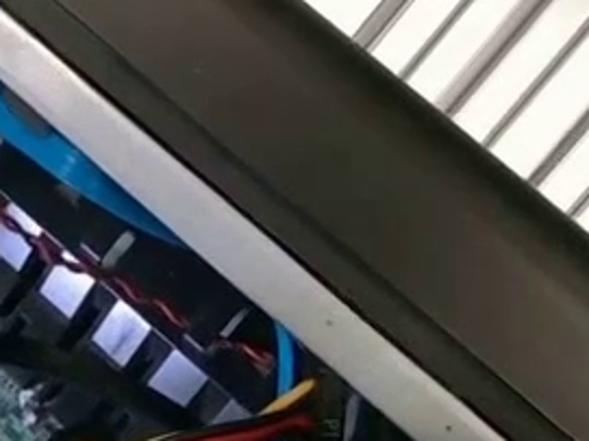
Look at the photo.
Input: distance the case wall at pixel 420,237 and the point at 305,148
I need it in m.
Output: The Euclidean distance from the case wall at pixel 420,237 to the point at 305,148 measures 0.026 m.
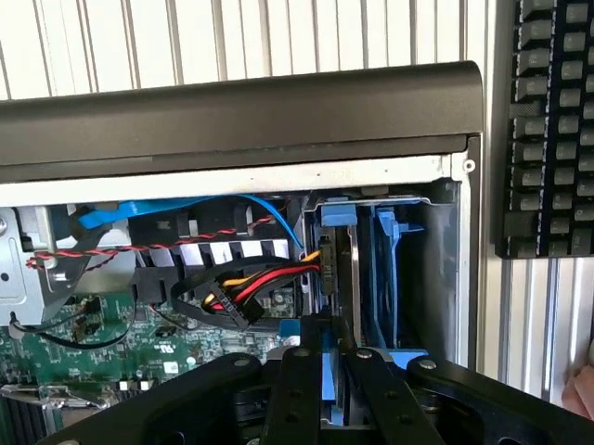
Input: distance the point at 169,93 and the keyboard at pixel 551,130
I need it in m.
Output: The Euclidean distance from the point at 169,93 to the keyboard at pixel 551,130 measures 0.275 m.
